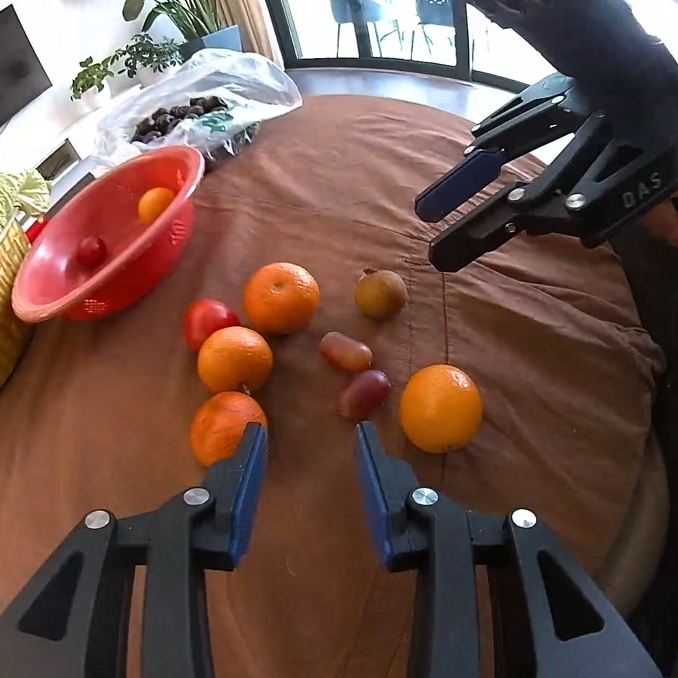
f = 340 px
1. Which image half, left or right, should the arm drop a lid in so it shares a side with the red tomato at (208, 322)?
left
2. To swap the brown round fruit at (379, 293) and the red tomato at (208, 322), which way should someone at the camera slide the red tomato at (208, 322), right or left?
right
